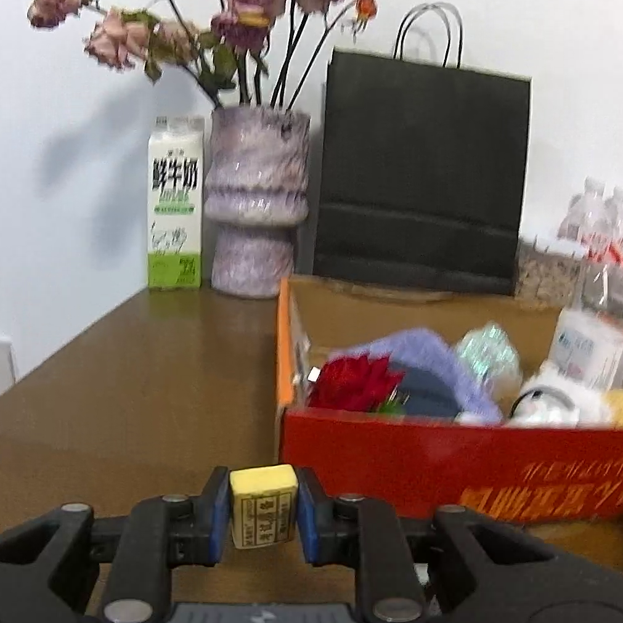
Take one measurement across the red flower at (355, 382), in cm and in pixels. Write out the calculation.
Physical size ≈ 4.5 cm
Endpoints: (316, 381), (397, 385)
Apparent size = √((397 - 316)² + (385 - 381)²) = 81 px
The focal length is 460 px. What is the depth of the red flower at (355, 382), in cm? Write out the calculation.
Depth = focal length × physical size / apparent size = 460 × 4.5 / 81 = 25.6 cm
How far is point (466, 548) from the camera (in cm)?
7.6
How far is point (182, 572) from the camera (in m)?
0.192
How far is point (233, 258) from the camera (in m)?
0.576
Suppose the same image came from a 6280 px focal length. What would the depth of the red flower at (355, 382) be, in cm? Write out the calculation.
Depth = focal length × physical size / apparent size = 6280 × 4.5 / 81 = 348.9 cm
